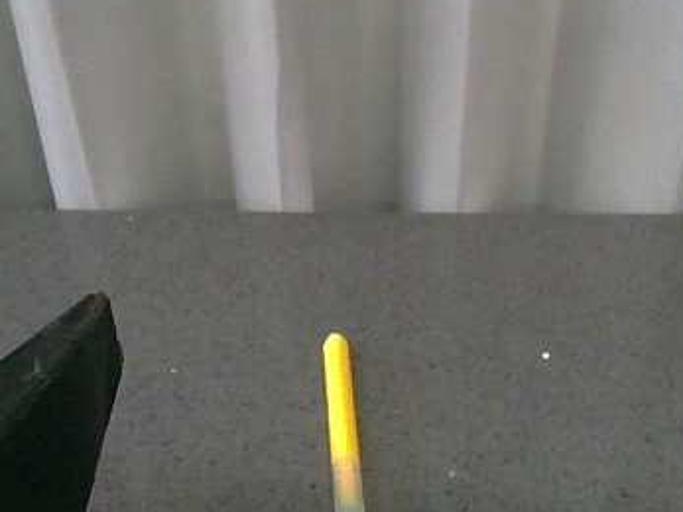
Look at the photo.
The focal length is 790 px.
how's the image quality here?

it's a bit grainy and soft, but the main things are still easy to make out.

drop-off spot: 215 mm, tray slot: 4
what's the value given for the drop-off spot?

215 mm

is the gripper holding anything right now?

nothing that can be seen

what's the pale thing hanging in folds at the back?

looks like a curtain

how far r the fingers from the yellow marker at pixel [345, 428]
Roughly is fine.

I estimate 37 cm.

